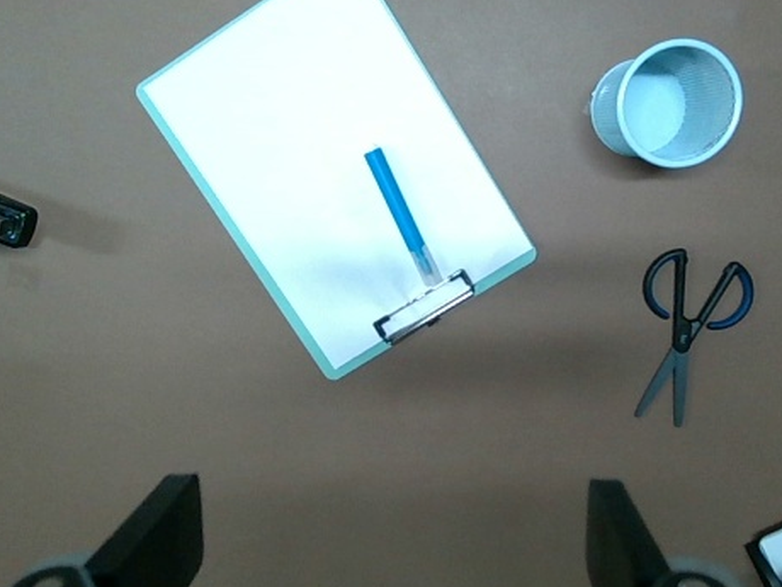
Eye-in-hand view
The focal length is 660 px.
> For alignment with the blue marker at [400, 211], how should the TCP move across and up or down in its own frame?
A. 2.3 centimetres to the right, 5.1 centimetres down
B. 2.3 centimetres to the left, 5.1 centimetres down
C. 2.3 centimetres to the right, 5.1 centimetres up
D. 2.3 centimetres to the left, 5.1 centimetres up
D
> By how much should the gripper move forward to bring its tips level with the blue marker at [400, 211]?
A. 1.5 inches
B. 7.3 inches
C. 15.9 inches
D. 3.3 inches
C
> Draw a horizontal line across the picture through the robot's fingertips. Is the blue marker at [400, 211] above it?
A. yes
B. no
A
